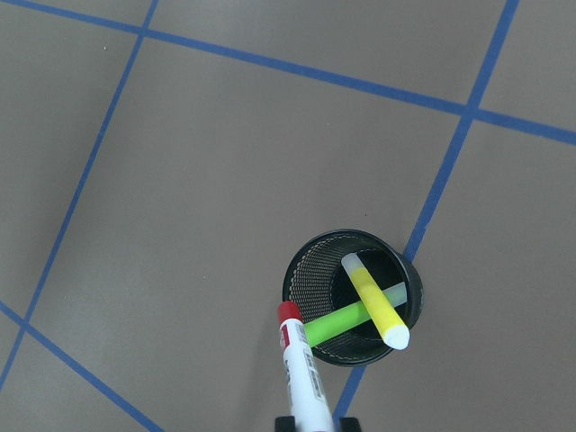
[INFO] the surface at (19,94) or the surface at (378,392) in front: the surface at (378,392)
[INFO] depth to the surface at (133,276): 49.3 cm
[INFO] camera-to-surface at (327,67) distance: 44.5 cm
[INFO] farther from camera (the surface at (77,194) vs the surface at (488,396)): the surface at (77,194)
[INFO] the surface at (399,372) depth (from camera): 37.3 cm
[INFO] 3D dist the surface at (133,276) to the surface at (77,194): 14.6 cm
[INFO] the surface at (488,396) ↔ the surface at (19,94) distance: 71.4 cm
